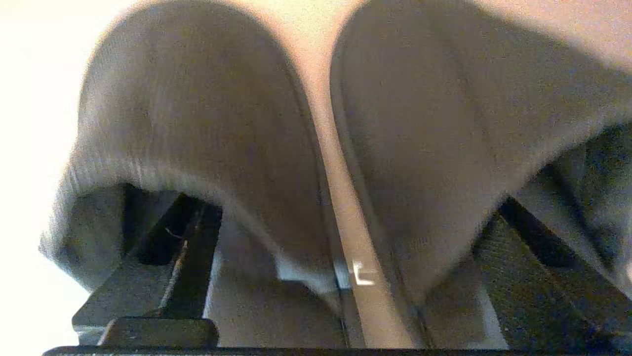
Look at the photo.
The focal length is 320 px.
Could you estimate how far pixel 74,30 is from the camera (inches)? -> Estimated at 7.0 inches.
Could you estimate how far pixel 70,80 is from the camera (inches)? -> Estimated at 6.7 inches.
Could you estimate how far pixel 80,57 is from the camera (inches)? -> Estimated at 6.8 inches.
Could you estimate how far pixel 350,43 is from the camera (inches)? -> Estimated at 6.3 inches.
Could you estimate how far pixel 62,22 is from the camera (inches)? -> Estimated at 7.1 inches.
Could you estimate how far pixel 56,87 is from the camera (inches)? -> Estimated at 6.7 inches.
